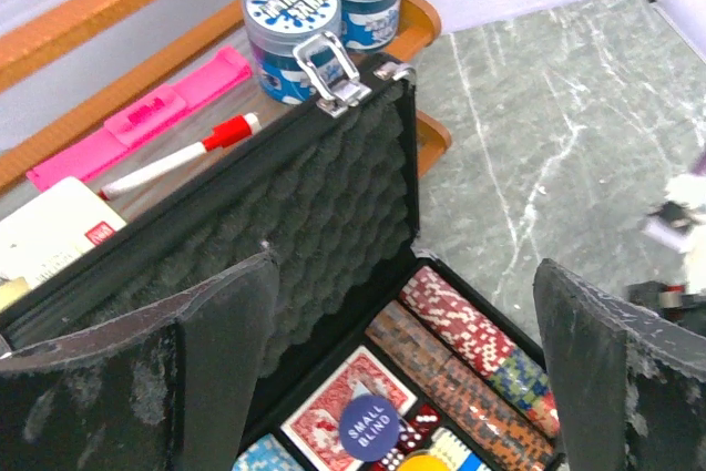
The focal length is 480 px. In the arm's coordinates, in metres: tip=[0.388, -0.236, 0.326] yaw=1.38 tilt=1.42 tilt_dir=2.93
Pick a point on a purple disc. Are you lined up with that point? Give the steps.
Purple disc: at (370, 427)
Spot straight below the gripper: (368, 400)
Offset right in the image ≈ 0.003 m
Offset up in the image ≈ -0.020 m
Image right, in the arm's axes = (cos(yaw), sin(yaw)) = (cos(1.38), sin(1.38)) = (0.190, 0.982)
Image up, in the arm's axes = (-sin(yaw), cos(yaw)) = (-0.982, 0.190)
Move = offset right * image right + offset up * image up = 0.003 * (0.190, 0.982) + (-0.020) * (-0.982, 0.190) = (0.020, -0.001) m
New position = tip + move = (0.388, -0.236) + (0.020, -0.001) = (0.408, -0.237) m
Length of the move = sqrt(0.020^2 + (-0.001)^2) = 0.02002 m
Lined up (within 0.02 m)? 0.02002 >= 0.02, so no
